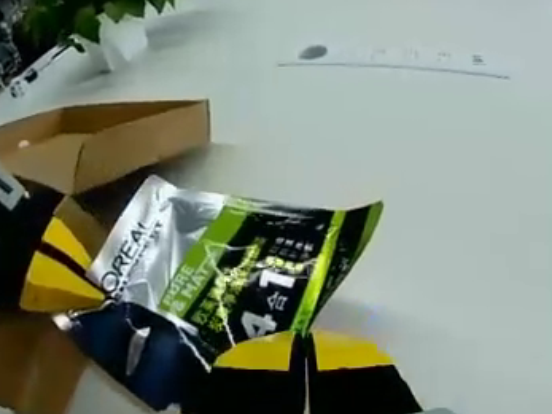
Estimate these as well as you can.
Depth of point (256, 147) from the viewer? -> 0.308 meters.
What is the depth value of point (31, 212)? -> 0.145 meters.
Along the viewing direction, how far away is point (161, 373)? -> 0.135 meters.
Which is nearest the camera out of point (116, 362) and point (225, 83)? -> Point (116, 362).
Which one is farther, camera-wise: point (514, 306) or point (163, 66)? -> Point (163, 66).
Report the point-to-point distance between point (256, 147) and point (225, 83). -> 0.155 meters.
